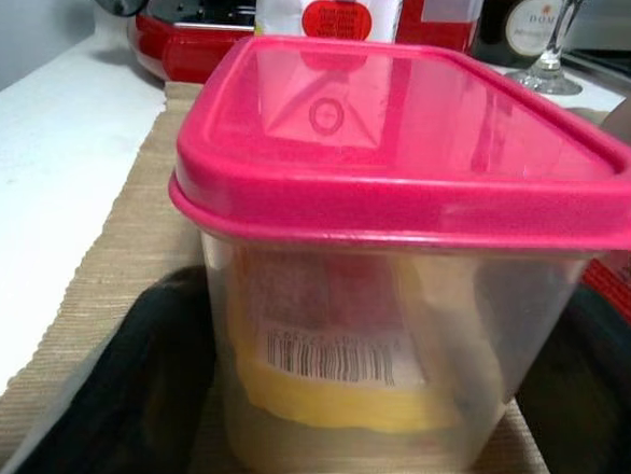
<question>Which one is closer to the lens, the surface at (542,61) or the surface at (307,56), in this image? Tell me briefly.</question>
<answer>That would be the surface at (307,56).</answer>
<question>Depth to the surface at (544,32), please. Give it in centimeters. Tell me briefly.</question>
<answer>39.8 cm or so.</answer>
<question>Could you check which is nearer to the camera, the surface at (184,301) or the surface at (115,182)? Tell me briefly.</question>
<answer>the surface at (184,301)</answer>
<question>Which lies at a shorter distance from the camera: the surface at (574,317) or the surface at (454,63)? Tell me briefly.</question>
<answer>The surface at (574,317) is closest.</answer>
